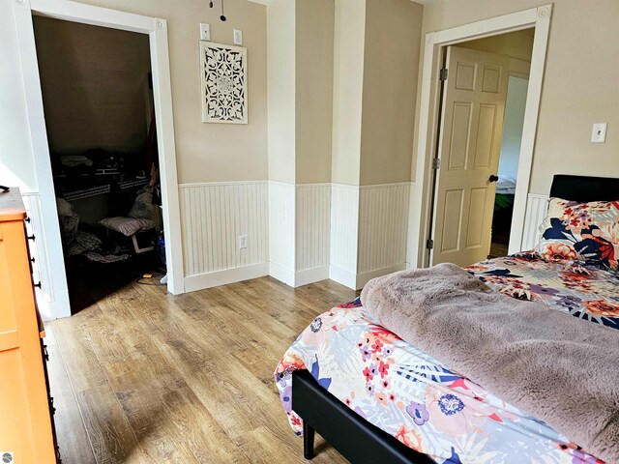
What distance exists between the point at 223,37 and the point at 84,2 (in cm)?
97

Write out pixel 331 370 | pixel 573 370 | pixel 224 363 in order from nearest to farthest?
pixel 573 370, pixel 331 370, pixel 224 363

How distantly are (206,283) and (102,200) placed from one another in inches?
80.7

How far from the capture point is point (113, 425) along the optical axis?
1819 millimetres

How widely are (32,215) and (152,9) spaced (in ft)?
5.41

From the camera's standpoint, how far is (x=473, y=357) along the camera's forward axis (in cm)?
104

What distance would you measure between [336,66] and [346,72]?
14cm

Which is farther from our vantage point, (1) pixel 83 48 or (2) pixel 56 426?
(1) pixel 83 48

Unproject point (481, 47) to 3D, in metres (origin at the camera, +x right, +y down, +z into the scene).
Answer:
(1.55, -1.66, 3.63)

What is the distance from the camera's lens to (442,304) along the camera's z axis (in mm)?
1261

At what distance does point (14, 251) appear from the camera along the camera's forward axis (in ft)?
3.87

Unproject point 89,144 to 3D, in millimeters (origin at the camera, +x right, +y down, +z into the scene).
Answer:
(-2500, -994, 4566)

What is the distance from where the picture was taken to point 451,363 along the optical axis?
1079mm

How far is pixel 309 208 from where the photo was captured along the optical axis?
11.4ft

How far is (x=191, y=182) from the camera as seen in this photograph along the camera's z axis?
10.6 ft

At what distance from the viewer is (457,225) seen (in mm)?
3844

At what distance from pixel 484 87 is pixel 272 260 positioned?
2.51m

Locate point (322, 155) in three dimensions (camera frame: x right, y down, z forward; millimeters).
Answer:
(113, -664, 3471)

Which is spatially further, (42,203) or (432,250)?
(432,250)

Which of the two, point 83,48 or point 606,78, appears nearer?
point 606,78

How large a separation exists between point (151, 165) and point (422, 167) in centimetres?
276

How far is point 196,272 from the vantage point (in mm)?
3391

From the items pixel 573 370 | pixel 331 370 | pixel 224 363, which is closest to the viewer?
pixel 573 370
